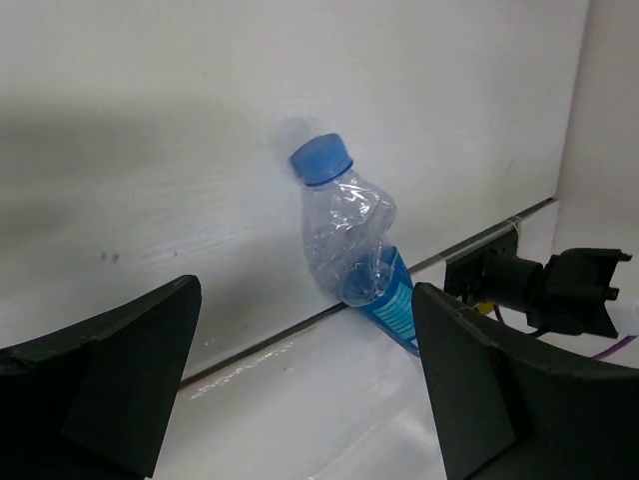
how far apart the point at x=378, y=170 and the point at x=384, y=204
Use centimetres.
Looks like 5.2 centimetres.
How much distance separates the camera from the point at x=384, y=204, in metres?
It's about 0.262 metres away.
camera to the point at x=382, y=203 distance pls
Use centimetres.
I'd estimate 26.0 centimetres.
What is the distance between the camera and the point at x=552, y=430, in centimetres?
Around 6.0 centimetres.
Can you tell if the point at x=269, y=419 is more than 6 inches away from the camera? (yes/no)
yes
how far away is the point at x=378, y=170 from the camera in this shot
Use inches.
About 12.0 inches from the camera.
